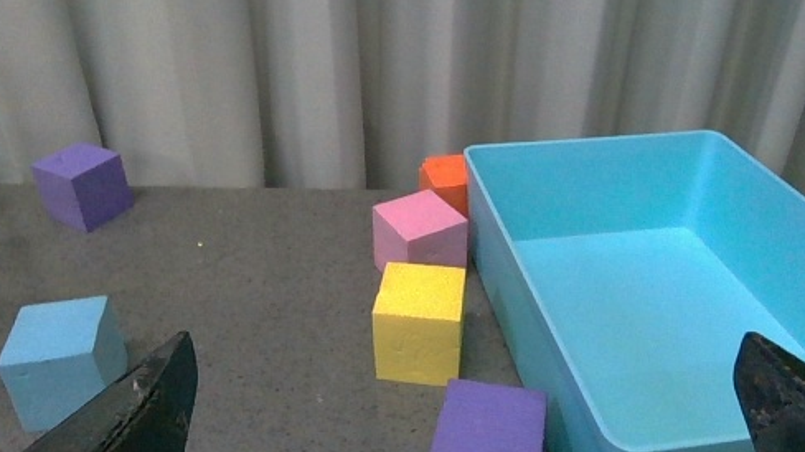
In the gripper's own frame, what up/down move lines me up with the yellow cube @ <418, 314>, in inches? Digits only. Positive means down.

8

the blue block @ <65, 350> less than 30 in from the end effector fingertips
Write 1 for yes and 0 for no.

1

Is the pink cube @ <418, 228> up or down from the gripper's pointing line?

down

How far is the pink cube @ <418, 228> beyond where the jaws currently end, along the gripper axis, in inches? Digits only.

15

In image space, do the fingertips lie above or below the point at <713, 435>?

above

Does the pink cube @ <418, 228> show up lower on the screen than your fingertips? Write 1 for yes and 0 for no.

0

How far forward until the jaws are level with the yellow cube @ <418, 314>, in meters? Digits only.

0.26

